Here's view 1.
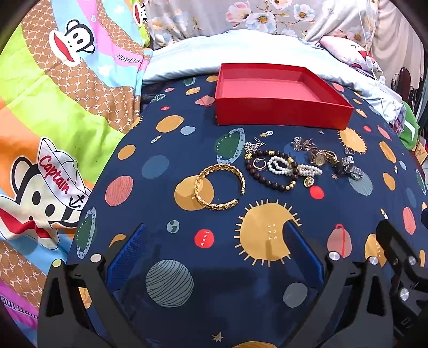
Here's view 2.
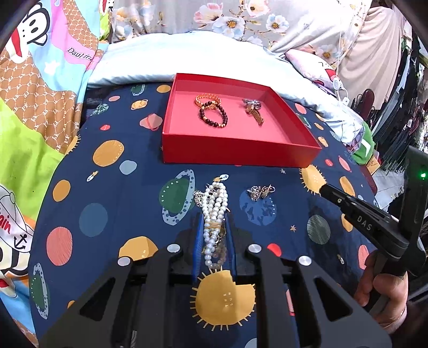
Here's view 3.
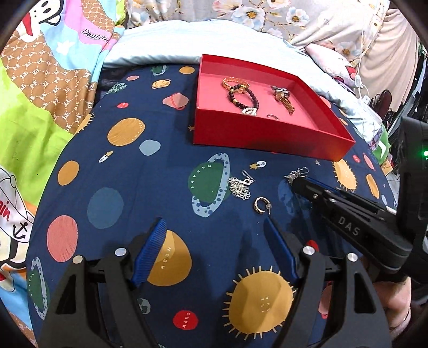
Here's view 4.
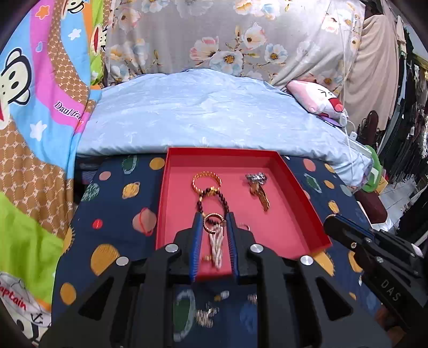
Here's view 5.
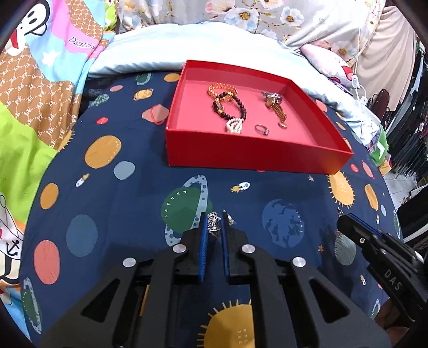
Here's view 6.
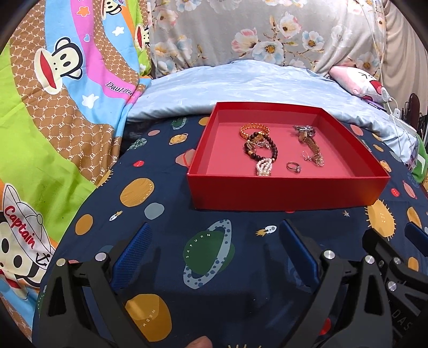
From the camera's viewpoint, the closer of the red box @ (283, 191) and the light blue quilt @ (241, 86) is the red box.
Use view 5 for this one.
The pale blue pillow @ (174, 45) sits thirty-eight centimetres from the camera.
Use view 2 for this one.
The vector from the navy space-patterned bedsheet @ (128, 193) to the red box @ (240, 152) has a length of fifteen centimetres.
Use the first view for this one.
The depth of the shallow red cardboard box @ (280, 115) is twenty-three centimetres.
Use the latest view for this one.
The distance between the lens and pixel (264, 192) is fifteen centimetres.
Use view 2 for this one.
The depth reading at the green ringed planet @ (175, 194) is nineteen centimetres.
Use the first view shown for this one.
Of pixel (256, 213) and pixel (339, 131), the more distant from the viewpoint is pixel (339, 131).
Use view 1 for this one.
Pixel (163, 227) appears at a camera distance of sixteen centimetres.
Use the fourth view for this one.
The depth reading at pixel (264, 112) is sixty-two centimetres.
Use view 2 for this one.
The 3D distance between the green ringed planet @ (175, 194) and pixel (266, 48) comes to one hundred twenty-seven centimetres.
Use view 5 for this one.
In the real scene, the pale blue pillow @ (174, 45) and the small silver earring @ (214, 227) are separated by fifty-one centimetres, point to point.
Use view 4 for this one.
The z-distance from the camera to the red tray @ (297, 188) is twenty-eight centimetres.
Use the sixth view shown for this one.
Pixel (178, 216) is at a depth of seventeen centimetres.
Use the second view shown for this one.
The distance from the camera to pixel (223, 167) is twenty-three centimetres.
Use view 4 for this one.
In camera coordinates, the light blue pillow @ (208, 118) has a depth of forty-seven centimetres.
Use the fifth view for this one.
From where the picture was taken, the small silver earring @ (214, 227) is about thirteen centimetres away.
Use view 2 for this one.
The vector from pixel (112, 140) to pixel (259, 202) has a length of twenty-four centimetres.
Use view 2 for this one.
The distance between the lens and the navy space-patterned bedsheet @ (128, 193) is eighteen centimetres.
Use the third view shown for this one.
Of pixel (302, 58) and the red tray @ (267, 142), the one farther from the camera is pixel (302, 58).
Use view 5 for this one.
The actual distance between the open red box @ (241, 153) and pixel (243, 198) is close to five centimetres.
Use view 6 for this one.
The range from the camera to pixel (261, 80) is fifty-nine centimetres.
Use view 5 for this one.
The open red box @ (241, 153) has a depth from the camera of sixteen centimetres.
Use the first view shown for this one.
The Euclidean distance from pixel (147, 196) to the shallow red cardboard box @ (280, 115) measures twenty-two centimetres.
